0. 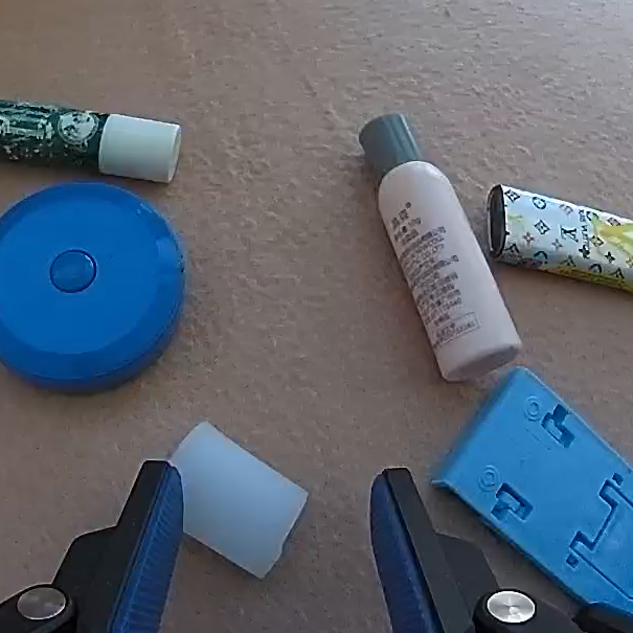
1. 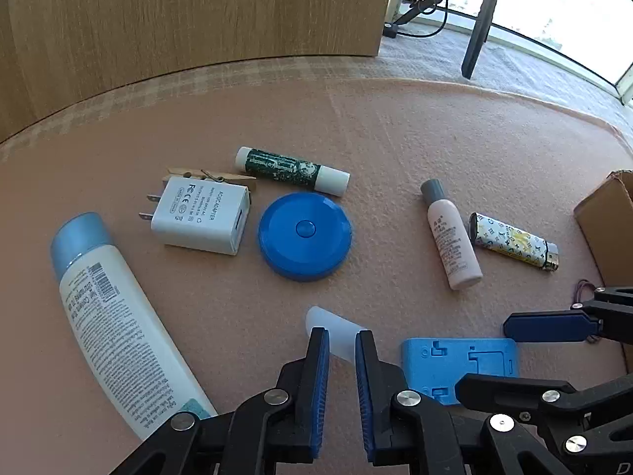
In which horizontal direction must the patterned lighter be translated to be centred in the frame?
Left

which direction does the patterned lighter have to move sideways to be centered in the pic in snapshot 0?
Left

